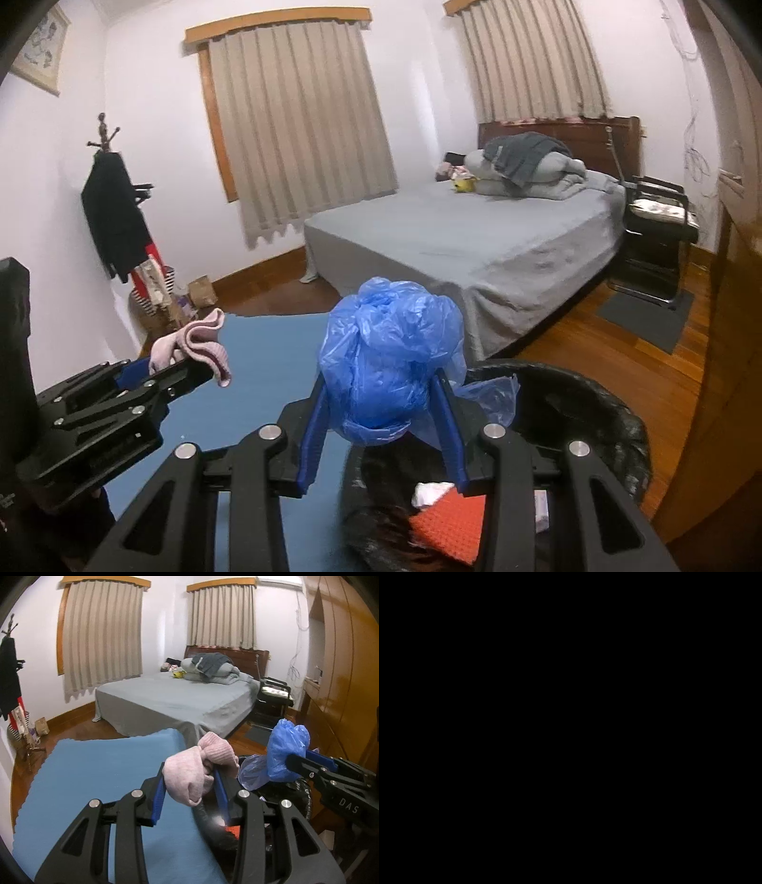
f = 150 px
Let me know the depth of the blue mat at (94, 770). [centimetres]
39
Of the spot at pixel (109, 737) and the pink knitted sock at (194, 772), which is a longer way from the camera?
spot at pixel (109, 737)
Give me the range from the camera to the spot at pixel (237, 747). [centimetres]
138
